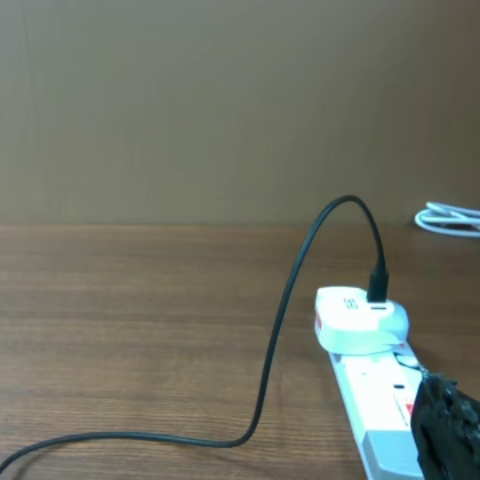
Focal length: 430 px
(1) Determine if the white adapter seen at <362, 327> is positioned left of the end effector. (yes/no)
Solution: no
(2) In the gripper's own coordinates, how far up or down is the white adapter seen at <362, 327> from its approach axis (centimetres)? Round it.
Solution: Move 13 cm down.
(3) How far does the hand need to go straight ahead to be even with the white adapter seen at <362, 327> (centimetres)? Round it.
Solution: About 20 cm along the axis.
